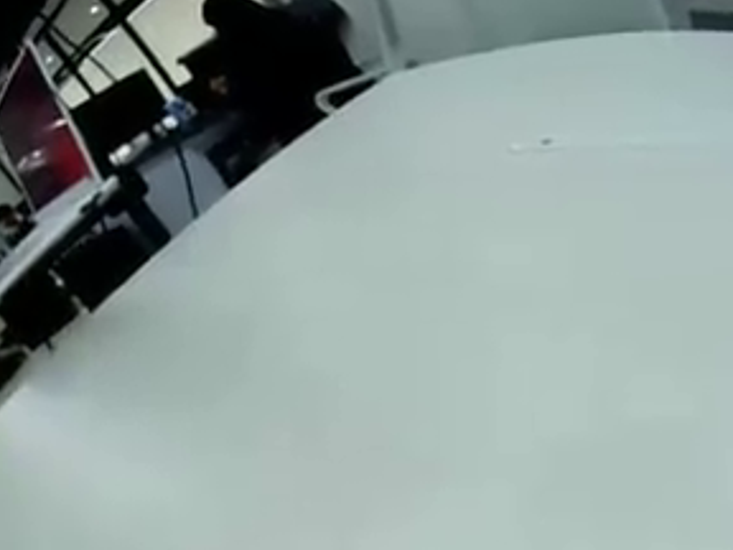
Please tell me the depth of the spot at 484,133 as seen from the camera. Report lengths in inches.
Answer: It's 22.4 in away.
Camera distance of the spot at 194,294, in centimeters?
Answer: It's roughly 50.0 cm from the lens.
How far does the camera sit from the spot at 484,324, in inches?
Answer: Approximately 11.3 in.
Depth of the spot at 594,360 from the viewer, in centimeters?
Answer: Depth: 23.6 cm.
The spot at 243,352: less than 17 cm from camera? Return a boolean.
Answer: False
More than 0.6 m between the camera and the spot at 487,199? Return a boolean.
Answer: False
